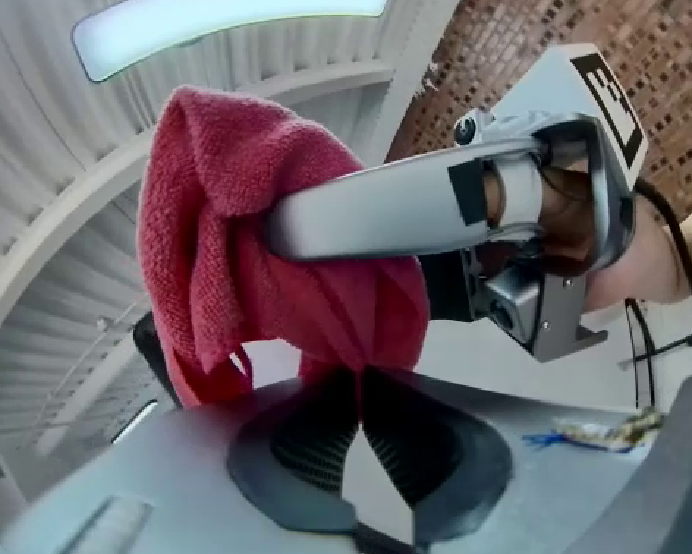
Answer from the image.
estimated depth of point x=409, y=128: 133 cm
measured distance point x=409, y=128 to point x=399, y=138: 13 cm
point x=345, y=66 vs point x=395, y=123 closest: Point x=345, y=66
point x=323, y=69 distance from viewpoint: 98 cm
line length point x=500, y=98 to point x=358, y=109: 110 cm
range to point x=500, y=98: 79 cm
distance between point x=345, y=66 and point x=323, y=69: 16 cm
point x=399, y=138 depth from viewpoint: 145 cm
